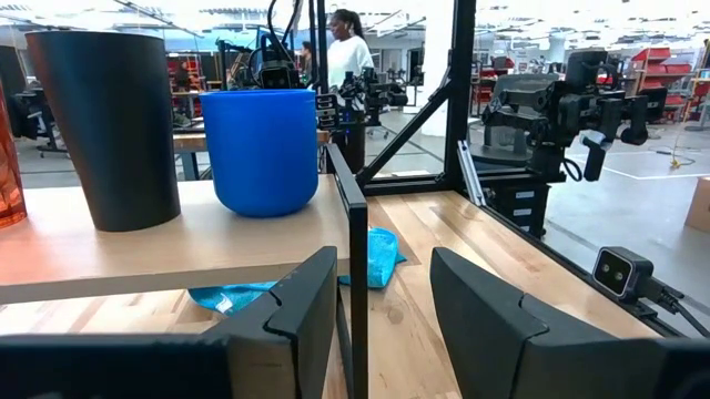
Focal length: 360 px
How far are the pincers' tips from the black cup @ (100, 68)?
=> 8.6 inches
For the fingers to point straight at the light-blue cloth @ (227, 298), how much horizontal and vertical travel is needed?
=> Left: 6.1 inches, down: 7.1 inches
Forward gap along the tool axis between gripper tips and the light-blue cloth @ (227, 298)?
=> 9.4 inches
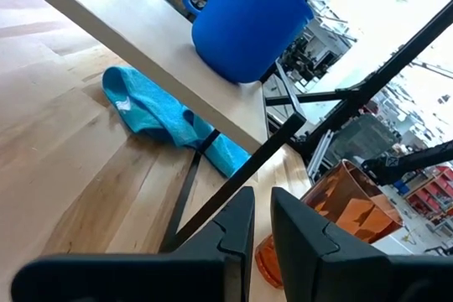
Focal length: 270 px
How far are the pincers' tips from the blue mug?
=> 6.4 inches
Forward gap along the tool axis between gripper tips and the blue cloth @ (154, 116)?
=> 10.4 inches
